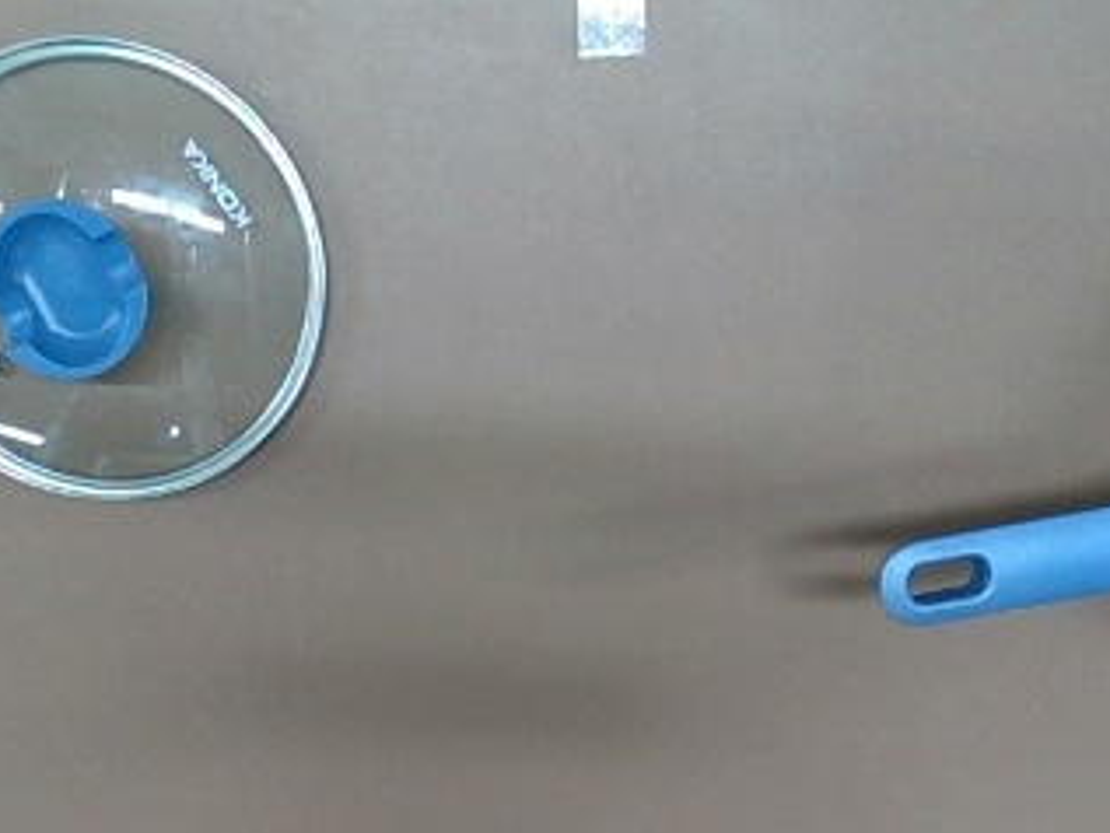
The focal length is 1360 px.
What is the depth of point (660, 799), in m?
0.577
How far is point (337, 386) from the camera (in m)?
0.528
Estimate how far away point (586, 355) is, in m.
0.525
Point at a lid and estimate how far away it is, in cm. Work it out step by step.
Position in the image: (92, 239)
Edge pixels: (96, 40), (96, 495)
Size in pixels = 495 - 40 = 455 px
Real size ≈ 16.8 cm
Distance from the camera = focal length × real size / size in pixels = 1360 × 16.8 / 455 = 50.2 cm
